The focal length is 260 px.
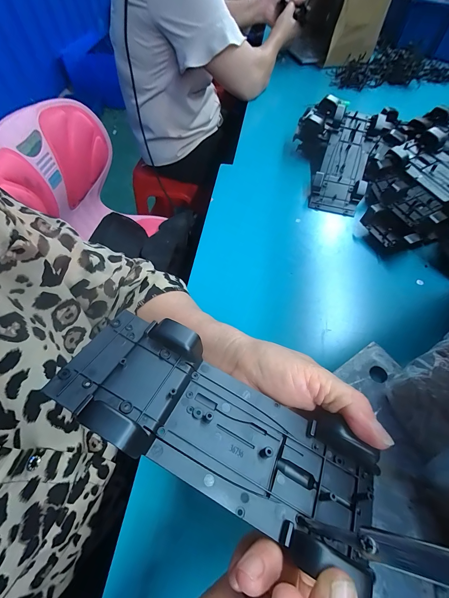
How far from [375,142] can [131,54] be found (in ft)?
2.01

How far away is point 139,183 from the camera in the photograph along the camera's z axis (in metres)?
1.00

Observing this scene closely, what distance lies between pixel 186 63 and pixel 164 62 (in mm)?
78

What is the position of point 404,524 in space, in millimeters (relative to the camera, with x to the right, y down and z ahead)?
(148, 188, 216)

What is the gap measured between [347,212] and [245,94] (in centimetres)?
44.3

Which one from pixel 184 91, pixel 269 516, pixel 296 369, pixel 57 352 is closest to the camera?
pixel 269 516

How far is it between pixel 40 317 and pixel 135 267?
0.12 m

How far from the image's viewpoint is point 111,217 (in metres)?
0.67

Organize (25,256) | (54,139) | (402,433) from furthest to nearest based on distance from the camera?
(54,139) → (402,433) → (25,256)

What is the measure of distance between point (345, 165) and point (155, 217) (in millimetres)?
514

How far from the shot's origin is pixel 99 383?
5.89 inches

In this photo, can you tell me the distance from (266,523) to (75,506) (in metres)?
0.23

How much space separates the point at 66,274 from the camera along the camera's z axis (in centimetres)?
24.6

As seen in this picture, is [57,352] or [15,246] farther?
[57,352]

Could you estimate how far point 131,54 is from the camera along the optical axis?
2.170 ft

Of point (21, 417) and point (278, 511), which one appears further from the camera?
point (21, 417)

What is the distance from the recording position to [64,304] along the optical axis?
238 mm

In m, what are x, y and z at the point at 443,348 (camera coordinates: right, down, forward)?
(0.203, 0.048, 0.253)

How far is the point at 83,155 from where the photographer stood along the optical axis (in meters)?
0.58

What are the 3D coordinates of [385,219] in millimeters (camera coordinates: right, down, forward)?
(228, -111, 391)

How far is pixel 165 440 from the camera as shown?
0.478ft

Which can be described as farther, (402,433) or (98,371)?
(402,433)

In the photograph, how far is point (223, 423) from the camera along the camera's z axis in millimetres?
161
